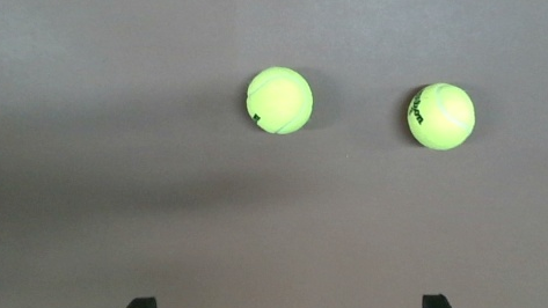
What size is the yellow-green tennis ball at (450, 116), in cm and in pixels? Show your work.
True size ≈ 6.4 cm
Edge pixels: (408, 116), (474, 116)
Apparent size = 474 - 408 = 66 px
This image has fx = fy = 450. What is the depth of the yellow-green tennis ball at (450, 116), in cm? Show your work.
Depth = focal length · true size / apparent size = 450 · 6.4 / 66 = 43.6 cm
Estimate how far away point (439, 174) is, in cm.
50.9
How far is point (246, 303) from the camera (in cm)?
53.3
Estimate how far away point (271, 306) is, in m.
0.534
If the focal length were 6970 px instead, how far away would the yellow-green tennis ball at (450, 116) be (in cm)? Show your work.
Depth = focal length · true size / apparent size = 6970 · 6.4 / 66 = 675.9 cm
